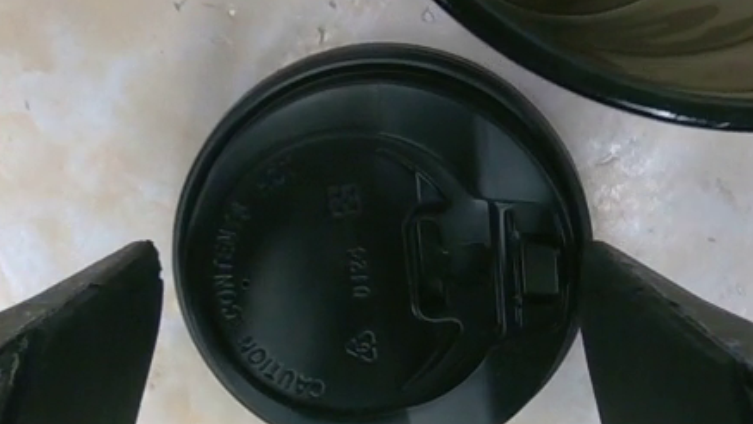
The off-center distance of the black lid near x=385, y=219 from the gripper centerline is 0.3 cm right.
